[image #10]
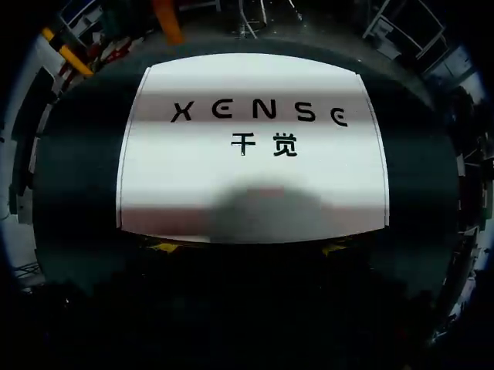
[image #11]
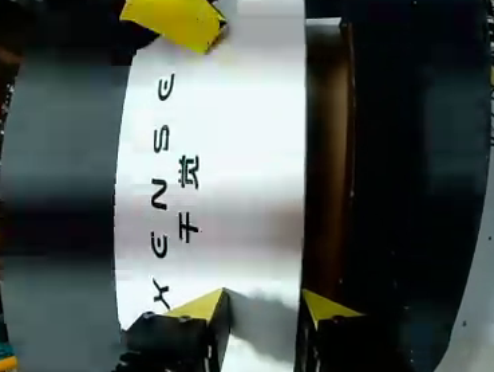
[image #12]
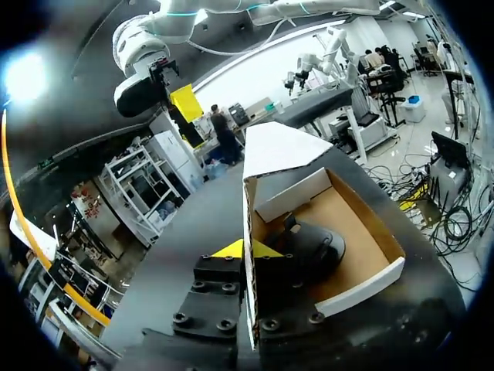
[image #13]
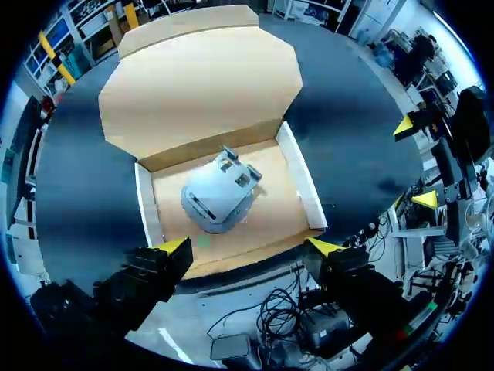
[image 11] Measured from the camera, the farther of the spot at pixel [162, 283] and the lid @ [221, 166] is the spot at pixel [162, 283].
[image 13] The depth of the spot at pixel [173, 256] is 78mm.
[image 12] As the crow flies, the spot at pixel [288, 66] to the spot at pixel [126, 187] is 5031mm.
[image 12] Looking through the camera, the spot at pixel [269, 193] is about 365mm away.
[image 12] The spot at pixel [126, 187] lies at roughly 2460mm from the camera.
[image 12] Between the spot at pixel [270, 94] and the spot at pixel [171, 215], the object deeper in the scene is the spot at pixel [270, 94].
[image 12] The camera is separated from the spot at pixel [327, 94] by 1255mm.
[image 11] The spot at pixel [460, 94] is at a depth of 127mm.
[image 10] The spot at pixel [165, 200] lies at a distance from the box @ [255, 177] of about 56mm.
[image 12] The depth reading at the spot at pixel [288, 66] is 3754mm.
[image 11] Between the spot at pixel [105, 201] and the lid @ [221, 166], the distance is 175mm.
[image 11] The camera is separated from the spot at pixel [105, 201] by 235mm.
